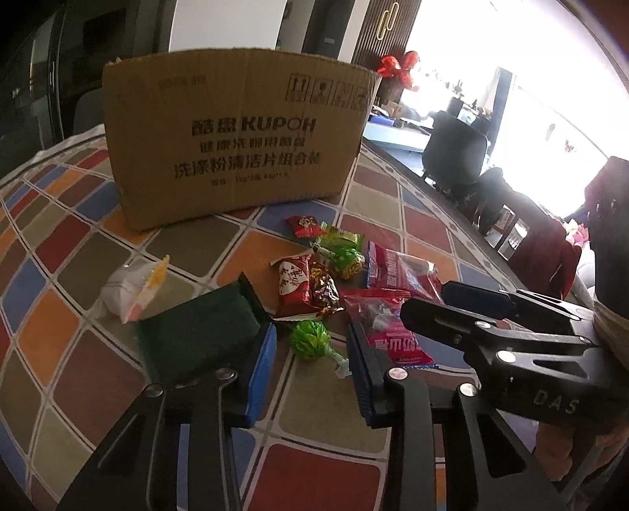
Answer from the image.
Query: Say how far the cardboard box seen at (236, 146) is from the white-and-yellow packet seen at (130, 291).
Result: 5.2 inches.
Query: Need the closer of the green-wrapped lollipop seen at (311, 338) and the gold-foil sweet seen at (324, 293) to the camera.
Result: The green-wrapped lollipop.
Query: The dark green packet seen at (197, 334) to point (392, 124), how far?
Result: 107.9 inches.
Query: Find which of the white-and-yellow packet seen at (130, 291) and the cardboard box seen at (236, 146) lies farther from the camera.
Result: The cardboard box.
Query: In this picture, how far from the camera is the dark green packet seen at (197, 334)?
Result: 5.2 inches.
